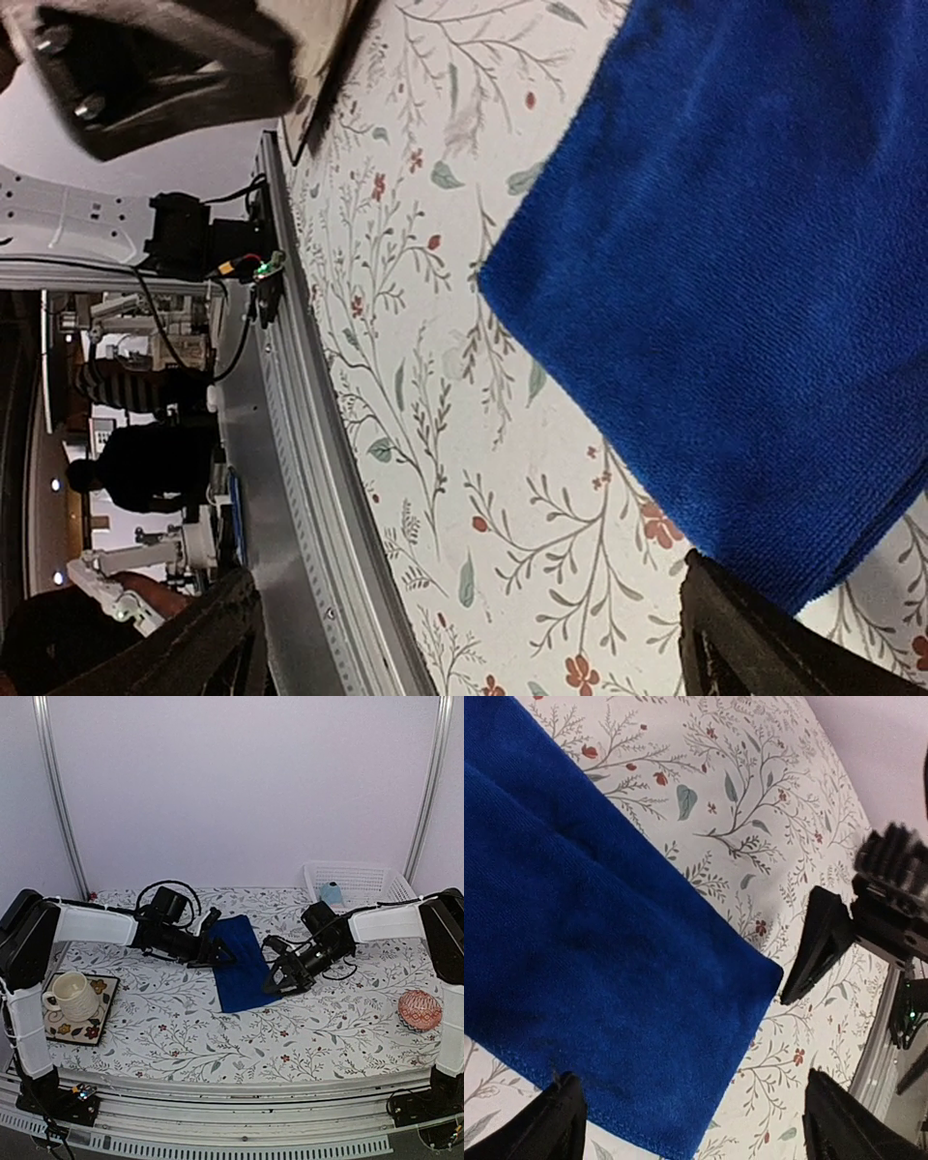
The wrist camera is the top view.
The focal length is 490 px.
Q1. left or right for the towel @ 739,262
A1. right

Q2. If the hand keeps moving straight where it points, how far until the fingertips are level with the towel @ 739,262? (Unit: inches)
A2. 1.6

